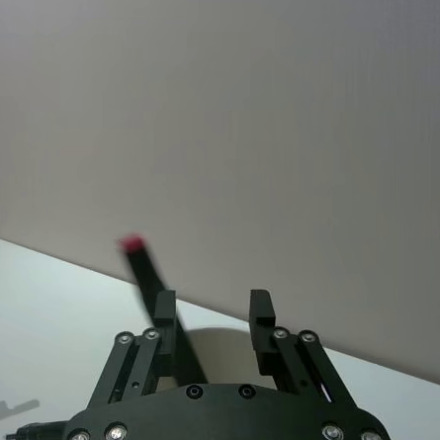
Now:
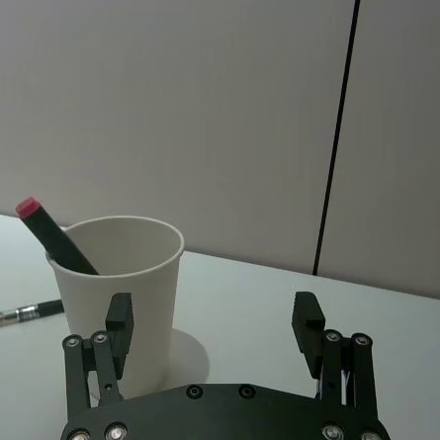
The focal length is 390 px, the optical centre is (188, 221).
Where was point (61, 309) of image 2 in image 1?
hidden
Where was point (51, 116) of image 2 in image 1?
[170, 182]
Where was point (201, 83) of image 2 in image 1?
[341, 135]
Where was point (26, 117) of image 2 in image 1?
[147, 183]
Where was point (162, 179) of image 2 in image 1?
[293, 255]
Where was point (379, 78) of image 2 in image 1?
out of view
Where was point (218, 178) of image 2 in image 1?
[369, 258]
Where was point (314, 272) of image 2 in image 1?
out of view
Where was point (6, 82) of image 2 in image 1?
[129, 149]
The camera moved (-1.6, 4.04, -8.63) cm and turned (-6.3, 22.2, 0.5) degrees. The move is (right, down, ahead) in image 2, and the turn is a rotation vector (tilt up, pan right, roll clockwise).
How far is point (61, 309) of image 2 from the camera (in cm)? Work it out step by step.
Same point in image 1: hidden, so can't triangulate
Depth by eye ≈ 36.6 cm
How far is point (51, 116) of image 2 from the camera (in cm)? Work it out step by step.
Same point in image 1: (170, 182)
Lens distortion: small
With the camera's turn undone = (170, 182) rotated by (6.3, -22.2, -0.5) degrees = (5, 132)
Shift in x = 5 - 51 = -46 px
Pixels from centre = 5 - 188 = -183 px
Depth = (focal length · move right - pixels from centre · move ahead) / shift = (390 · (-1.6) - (-183) · (-8.63)) / (-46) = (-624 - 1579.29) / (-46) = -2203.29 / (-46) = 47.9 cm
